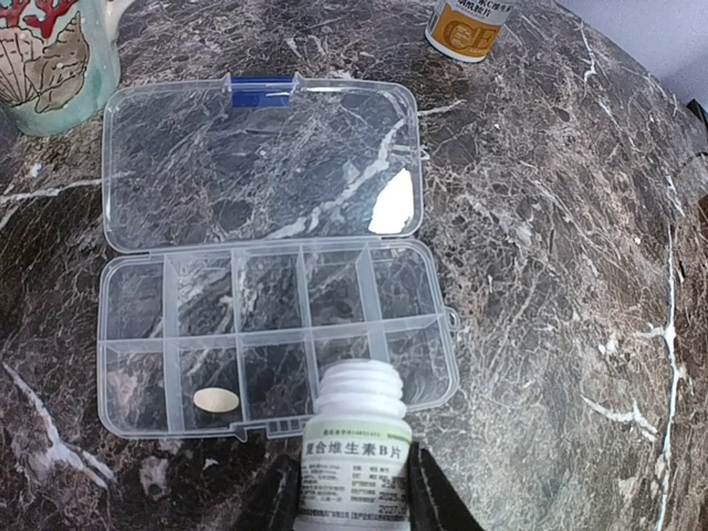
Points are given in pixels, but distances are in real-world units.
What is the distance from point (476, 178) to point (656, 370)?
16.2 cm

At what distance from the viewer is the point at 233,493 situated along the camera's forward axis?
11.6 cm

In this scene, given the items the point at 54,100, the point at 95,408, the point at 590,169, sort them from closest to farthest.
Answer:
the point at 95,408 < the point at 54,100 < the point at 590,169

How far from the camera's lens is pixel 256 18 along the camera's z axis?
0.220m

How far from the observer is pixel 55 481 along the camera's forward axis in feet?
0.331

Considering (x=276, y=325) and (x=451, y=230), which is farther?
(x=451, y=230)

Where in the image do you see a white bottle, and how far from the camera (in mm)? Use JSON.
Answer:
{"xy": [356, 431], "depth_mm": 83}

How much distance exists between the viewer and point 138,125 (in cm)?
16.9

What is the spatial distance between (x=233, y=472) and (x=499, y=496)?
108mm

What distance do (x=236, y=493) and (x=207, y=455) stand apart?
1.8 cm

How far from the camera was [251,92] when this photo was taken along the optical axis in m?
0.140

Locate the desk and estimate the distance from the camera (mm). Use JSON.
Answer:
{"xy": [553, 277], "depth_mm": 178}

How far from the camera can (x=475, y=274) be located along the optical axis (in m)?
0.169

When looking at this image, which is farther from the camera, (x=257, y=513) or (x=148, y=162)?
(x=148, y=162)

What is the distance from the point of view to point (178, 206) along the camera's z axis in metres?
0.155

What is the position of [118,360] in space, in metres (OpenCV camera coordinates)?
(-0.087, 0.036, 0.126)

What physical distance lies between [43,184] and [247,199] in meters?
0.110

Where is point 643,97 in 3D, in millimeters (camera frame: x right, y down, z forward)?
(337, -191, 305)

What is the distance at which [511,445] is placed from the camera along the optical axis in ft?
0.460
